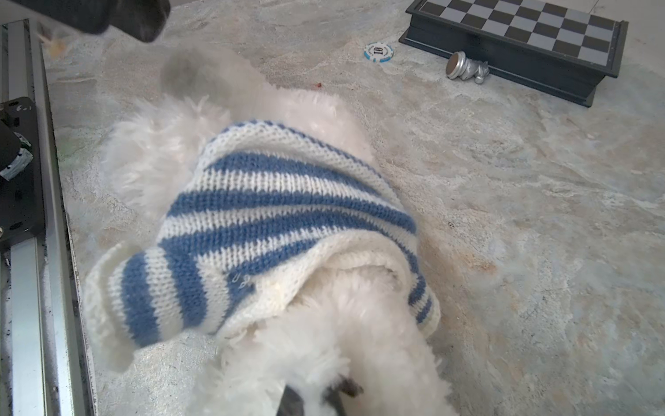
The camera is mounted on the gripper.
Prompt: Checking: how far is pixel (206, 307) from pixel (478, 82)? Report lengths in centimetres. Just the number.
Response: 42.2

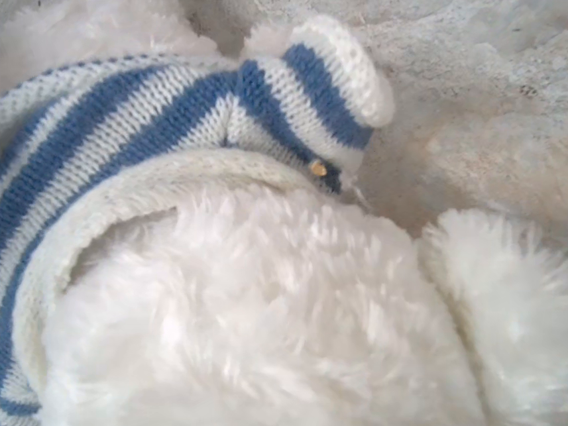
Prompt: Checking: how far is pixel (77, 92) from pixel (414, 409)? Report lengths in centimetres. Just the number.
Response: 10.8

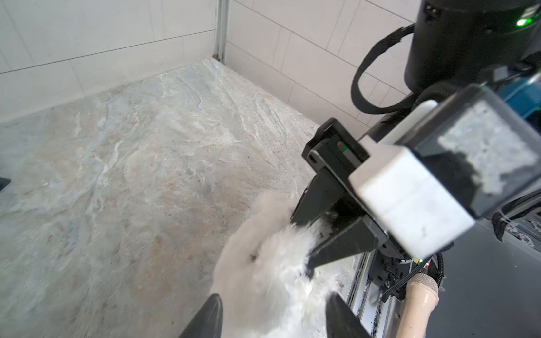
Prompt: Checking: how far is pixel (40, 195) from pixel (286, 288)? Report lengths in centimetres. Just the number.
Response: 46.3

